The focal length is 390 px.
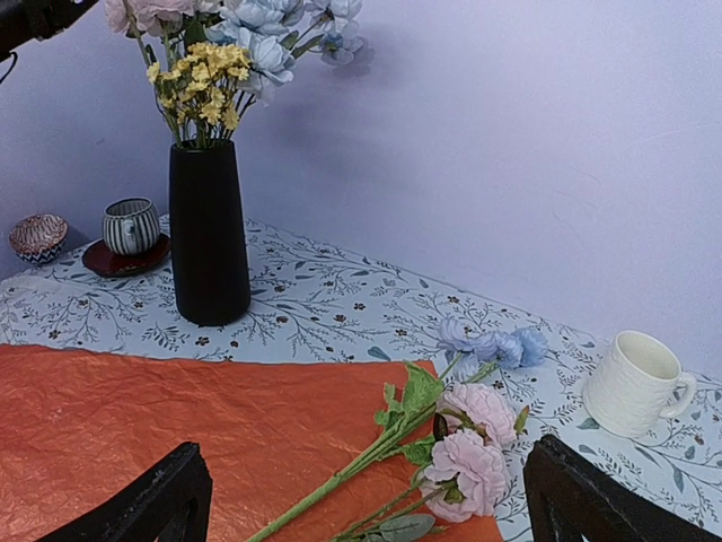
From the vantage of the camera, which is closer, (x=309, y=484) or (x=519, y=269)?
(x=309, y=484)

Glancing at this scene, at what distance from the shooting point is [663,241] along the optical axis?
0.412m

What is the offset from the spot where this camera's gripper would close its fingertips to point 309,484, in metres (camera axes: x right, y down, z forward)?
(-0.044, 0.122, 0.181)

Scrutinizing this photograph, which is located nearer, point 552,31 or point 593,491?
point 593,491

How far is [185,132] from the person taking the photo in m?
0.355

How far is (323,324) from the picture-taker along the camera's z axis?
476 mm

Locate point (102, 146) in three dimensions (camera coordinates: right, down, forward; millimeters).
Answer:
(-515, -243, 612)

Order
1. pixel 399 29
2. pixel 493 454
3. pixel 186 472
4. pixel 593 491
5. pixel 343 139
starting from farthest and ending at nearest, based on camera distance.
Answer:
pixel 343 139 → pixel 399 29 → pixel 493 454 → pixel 186 472 → pixel 593 491

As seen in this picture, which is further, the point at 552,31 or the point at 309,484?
the point at 552,31

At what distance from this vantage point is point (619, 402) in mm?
324

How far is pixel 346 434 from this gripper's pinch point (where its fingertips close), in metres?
0.254

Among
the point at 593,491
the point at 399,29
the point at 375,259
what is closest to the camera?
the point at 593,491

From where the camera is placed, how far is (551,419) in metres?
0.357

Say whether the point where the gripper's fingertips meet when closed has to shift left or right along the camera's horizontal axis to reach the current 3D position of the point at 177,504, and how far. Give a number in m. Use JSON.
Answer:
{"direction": "left", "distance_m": 0.047}

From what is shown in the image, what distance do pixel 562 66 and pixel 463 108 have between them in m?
0.154

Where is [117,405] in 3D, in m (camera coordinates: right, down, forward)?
(-0.238, 0.133, 0.305)

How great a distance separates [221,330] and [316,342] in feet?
0.384

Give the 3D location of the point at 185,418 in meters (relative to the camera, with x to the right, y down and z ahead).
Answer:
(-0.165, 0.139, 0.313)

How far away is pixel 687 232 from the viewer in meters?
0.388

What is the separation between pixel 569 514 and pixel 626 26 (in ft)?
1.763

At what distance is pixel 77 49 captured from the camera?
1.576ft

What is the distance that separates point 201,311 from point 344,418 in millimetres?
215

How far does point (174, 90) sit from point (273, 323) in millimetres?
293

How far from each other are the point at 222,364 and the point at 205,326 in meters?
0.075

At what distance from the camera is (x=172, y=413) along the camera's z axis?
1.033ft

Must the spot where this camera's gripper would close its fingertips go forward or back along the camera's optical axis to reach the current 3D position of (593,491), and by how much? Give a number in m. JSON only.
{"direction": "back", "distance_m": 0.032}

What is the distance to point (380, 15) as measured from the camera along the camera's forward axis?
0.492 m
